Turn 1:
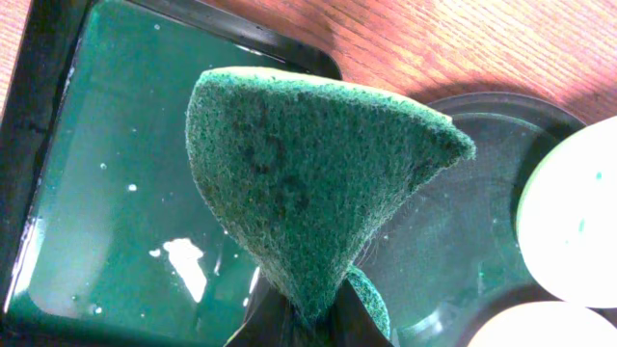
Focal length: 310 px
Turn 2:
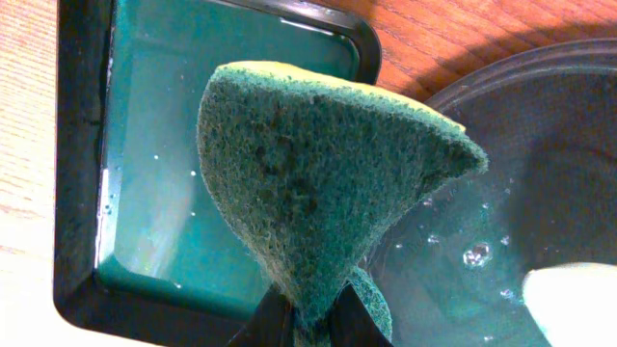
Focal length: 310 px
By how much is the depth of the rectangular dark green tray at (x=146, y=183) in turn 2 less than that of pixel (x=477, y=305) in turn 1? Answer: 5.7 cm.
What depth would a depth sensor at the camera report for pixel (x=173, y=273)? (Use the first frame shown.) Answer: 24.6 cm.
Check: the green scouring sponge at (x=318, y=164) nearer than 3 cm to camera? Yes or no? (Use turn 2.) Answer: No.
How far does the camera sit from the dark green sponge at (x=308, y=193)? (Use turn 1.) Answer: 7.2 cm.
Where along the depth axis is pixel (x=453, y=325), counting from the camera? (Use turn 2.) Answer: 28.5 cm.
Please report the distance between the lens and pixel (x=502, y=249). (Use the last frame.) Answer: 26.0 cm.
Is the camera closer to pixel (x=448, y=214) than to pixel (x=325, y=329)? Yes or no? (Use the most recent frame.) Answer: No.
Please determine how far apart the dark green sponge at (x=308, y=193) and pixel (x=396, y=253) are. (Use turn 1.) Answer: 23.2 cm.
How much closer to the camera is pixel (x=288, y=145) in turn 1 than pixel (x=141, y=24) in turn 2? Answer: 14.2 cm.
